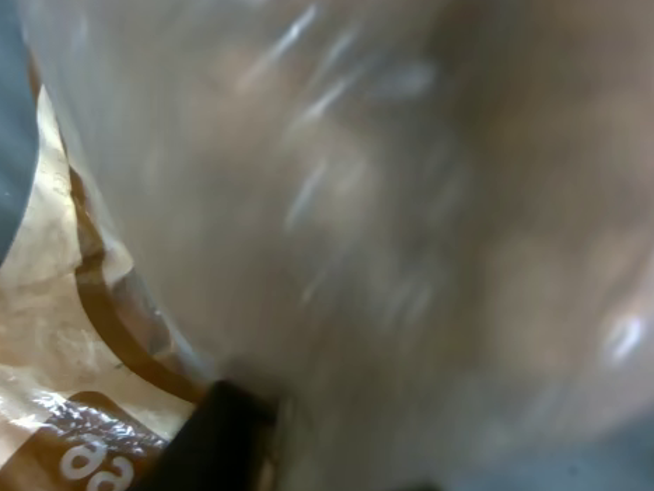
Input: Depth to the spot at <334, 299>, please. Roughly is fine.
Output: Around 105 millimetres
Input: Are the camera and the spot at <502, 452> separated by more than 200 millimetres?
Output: No
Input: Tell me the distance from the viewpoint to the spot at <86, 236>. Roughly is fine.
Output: Around 108 millimetres
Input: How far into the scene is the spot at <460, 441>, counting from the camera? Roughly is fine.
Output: Around 109 millimetres
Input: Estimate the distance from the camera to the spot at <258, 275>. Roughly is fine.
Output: Around 106 millimetres
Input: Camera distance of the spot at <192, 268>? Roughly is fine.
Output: Around 107 millimetres
